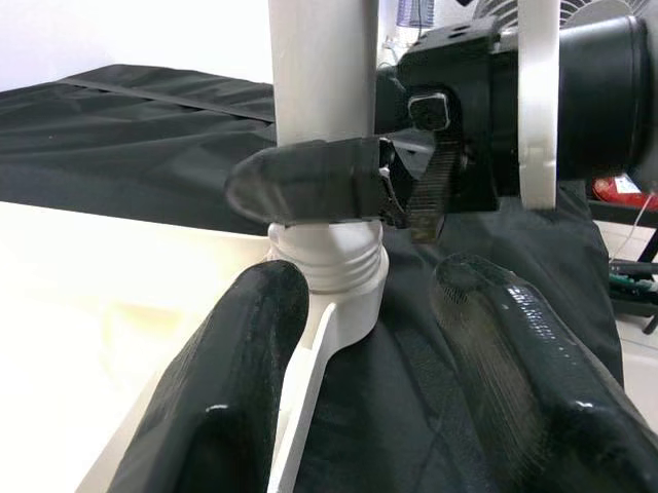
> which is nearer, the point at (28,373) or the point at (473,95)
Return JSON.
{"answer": "point at (473,95)"}
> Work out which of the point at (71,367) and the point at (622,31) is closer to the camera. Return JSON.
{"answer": "point at (622,31)"}
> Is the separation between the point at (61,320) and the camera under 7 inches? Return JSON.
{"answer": false}
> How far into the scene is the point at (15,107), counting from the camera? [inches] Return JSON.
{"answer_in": 21.9}
